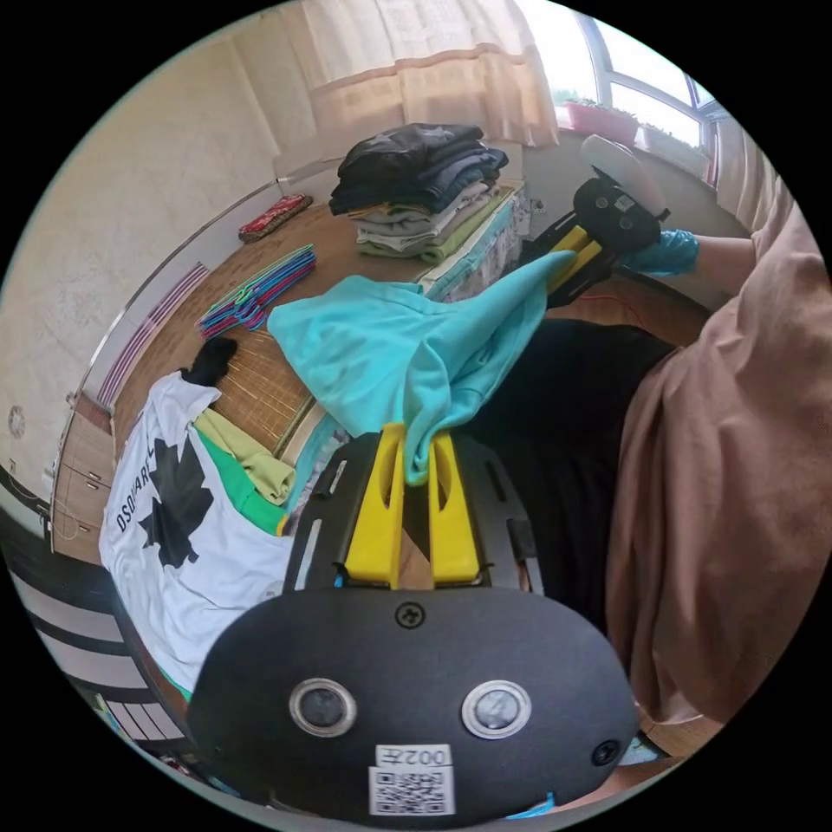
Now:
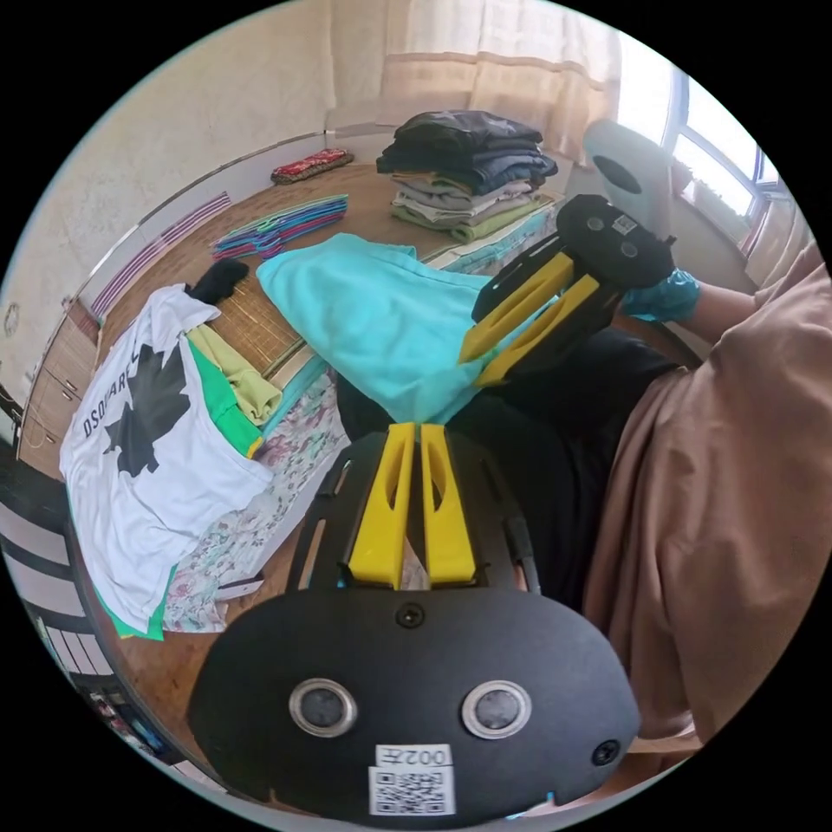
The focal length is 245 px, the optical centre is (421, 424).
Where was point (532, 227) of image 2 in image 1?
[500, 224]
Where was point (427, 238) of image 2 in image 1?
[400, 269]
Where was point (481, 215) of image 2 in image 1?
[445, 231]
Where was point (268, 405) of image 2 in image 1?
[284, 483]
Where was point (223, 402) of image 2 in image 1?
[243, 490]
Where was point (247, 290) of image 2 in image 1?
[240, 365]
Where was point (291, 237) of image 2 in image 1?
[269, 299]
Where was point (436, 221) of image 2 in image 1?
[403, 249]
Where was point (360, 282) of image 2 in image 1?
[342, 339]
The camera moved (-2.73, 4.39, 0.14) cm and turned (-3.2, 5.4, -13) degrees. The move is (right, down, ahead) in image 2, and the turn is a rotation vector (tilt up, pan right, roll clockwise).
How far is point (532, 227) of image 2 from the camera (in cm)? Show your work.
In image 1: (500, 224)
Lens distortion: too large to triangulate
Depth by eye ~ 70.5 cm
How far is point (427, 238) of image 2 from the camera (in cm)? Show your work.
In image 1: (400, 269)
Lens distortion: too large to triangulate
Depth by eye ~ 51.4 cm
